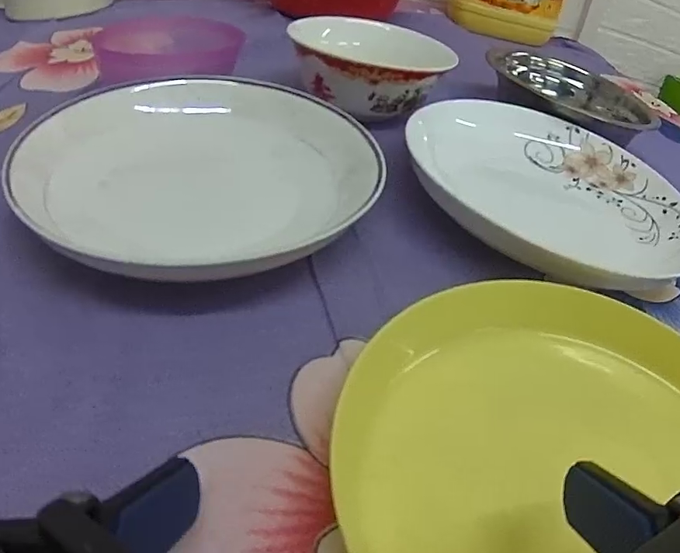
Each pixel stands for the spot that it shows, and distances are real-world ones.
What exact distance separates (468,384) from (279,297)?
8.0cm

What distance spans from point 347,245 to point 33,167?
0.152 meters

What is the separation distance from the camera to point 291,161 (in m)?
0.291

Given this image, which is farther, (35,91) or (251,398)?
(35,91)

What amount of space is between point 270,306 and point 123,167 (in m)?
0.115

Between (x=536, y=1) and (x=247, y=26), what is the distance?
1.214 feet

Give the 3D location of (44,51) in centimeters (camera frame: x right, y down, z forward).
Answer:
(-25.2, -19.3, 41.9)

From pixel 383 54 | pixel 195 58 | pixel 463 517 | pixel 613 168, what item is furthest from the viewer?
pixel 383 54

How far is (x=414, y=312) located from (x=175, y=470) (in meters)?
0.104

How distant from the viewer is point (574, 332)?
22.6cm

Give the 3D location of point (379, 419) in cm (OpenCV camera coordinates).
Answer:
(1.2, 4.5, 17.8)

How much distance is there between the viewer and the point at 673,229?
29.8 cm

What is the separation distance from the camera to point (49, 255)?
0.225 meters

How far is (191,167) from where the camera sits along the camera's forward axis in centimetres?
28.1

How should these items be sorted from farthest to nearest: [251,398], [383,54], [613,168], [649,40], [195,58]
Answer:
1. [649,40]
2. [383,54]
3. [613,168]
4. [195,58]
5. [251,398]

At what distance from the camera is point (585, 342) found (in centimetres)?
22.5

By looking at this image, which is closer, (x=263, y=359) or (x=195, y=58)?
(x=263, y=359)

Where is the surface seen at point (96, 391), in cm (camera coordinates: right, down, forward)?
(-8.1, 3.7, 17.8)

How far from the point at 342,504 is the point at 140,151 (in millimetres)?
213

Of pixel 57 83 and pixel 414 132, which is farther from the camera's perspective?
pixel 57 83

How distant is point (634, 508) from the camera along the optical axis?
0.096m

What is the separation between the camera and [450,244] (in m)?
0.275

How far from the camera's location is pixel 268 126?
12.13 inches
